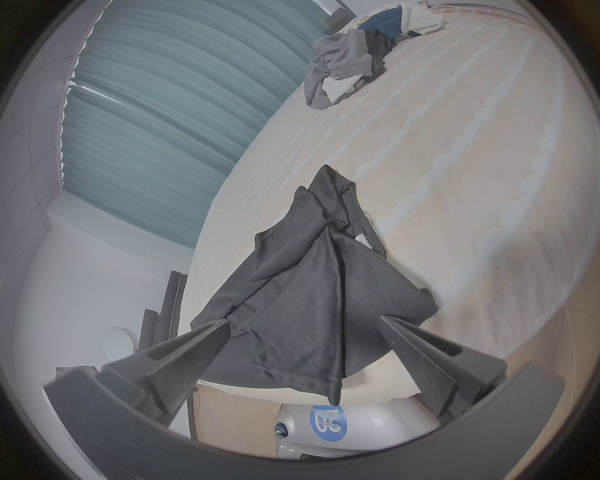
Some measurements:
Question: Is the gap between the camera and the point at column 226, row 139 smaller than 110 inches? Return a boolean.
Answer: true

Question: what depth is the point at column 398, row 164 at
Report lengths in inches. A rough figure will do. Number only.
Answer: 6

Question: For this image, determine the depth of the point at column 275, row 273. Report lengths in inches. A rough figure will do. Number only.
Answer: 9

